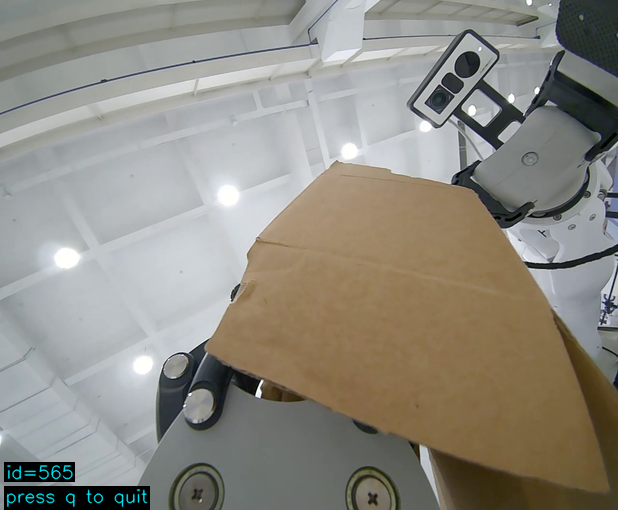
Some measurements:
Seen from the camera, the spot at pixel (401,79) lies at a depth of twelve feet.
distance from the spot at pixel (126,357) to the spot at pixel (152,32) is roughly sixteen feet
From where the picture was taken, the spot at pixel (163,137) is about eleven feet away.
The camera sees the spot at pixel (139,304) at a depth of thirteen feet.
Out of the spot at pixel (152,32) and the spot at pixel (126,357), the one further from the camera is the spot at pixel (126,357).
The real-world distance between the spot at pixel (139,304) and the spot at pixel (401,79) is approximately nineteen feet.
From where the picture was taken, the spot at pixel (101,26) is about seven feet away.
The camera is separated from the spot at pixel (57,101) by eight feet.
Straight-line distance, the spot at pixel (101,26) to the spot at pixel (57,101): three feet.
